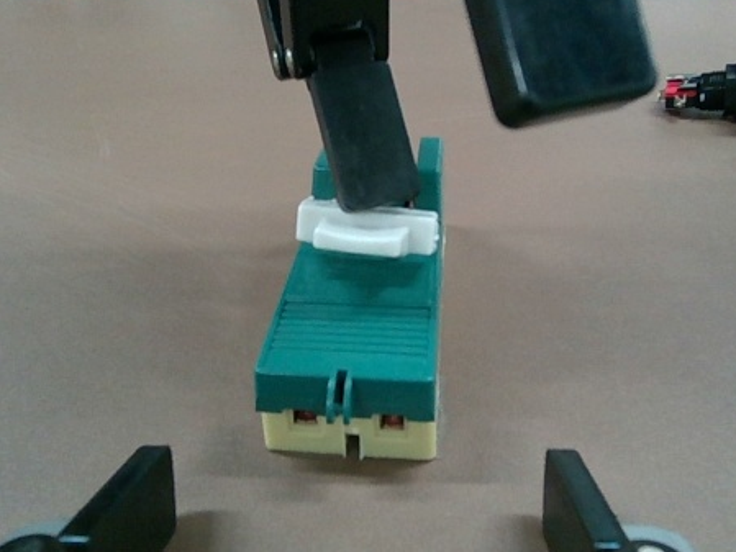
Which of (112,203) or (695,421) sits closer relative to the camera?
(695,421)

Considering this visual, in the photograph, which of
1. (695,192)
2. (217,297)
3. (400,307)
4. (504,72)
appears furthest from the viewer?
(695,192)

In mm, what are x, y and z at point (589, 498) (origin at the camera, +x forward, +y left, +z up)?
(126, -44, -44)

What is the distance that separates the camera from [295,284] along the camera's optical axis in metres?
0.18

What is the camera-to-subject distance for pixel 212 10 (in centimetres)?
60.5

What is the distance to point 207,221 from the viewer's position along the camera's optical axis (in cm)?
26.9

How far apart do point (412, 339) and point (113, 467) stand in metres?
0.08

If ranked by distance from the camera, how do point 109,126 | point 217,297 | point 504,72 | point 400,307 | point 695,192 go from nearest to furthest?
point 504,72 < point 400,307 < point 217,297 < point 695,192 < point 109,126

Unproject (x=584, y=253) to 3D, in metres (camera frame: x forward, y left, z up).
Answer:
(0.239, -0.083, 0.009)

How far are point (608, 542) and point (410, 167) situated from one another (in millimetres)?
104

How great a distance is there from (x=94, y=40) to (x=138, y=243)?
0.35 m

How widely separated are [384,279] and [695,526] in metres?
0.10

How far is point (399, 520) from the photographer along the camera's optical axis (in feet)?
0.49

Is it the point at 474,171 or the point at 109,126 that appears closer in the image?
the point at 474,171

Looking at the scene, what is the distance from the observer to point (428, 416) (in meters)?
0.15

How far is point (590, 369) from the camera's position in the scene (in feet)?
0.62

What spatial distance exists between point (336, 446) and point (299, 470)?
11mm

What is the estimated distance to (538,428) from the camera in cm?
17.0

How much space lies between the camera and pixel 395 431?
15.8 centimetres

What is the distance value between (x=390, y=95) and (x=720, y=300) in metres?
0.13

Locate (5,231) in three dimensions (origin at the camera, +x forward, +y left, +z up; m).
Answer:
(0.267, 0.150, 0.019)

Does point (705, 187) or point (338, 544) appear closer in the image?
point (338, 544)

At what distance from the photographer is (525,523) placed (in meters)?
0.15
